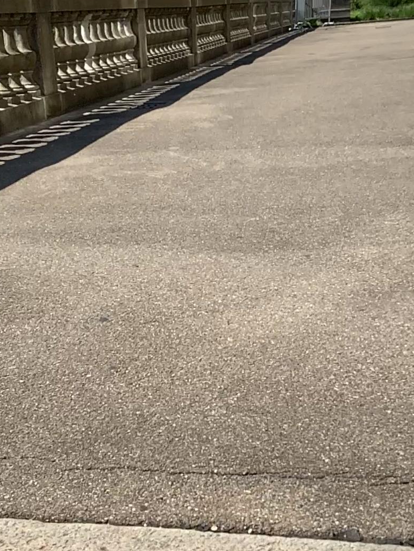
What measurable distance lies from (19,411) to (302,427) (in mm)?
685

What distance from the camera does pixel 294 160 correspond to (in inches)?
194

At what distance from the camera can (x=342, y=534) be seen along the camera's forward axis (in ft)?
4.94

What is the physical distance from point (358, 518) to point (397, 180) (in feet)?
9.71

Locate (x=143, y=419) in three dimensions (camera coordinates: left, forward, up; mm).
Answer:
(150, 1988, -338)

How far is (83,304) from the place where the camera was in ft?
9.14

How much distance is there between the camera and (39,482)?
1.73 m

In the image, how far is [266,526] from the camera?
5.06 feet

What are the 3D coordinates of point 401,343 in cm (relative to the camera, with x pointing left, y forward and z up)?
(-54, 233, -19)

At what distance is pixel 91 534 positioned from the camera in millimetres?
1549

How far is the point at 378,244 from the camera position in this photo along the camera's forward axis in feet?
10.6

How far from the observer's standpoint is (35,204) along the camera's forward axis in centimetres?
427

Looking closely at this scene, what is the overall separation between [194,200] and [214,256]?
0.97 metres

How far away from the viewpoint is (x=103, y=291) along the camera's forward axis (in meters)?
2.89

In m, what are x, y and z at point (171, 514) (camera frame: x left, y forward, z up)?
(0.07, 1.59, -0.45)
